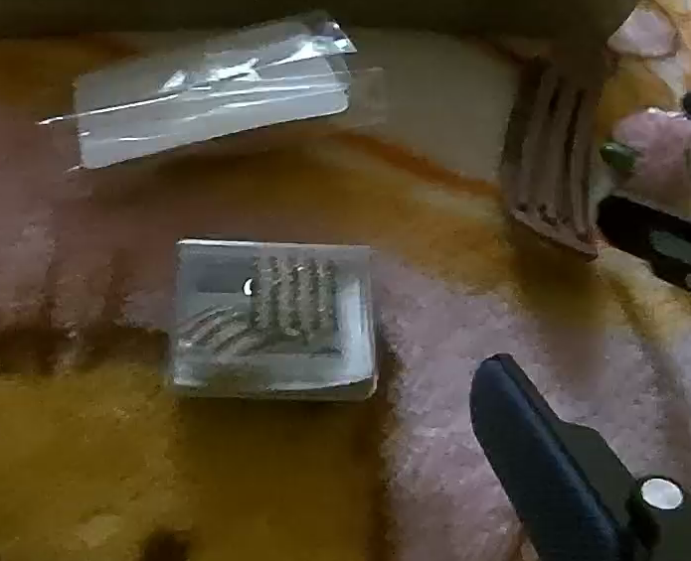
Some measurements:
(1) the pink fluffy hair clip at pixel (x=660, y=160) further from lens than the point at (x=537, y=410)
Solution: yes
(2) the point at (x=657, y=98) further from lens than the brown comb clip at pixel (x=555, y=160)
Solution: yes
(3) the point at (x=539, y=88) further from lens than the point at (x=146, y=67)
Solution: yes
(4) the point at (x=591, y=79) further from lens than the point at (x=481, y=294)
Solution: yes
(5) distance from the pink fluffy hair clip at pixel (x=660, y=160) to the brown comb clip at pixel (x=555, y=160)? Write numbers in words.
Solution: four centimetres
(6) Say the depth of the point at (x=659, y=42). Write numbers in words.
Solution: twenty-seven centimetres
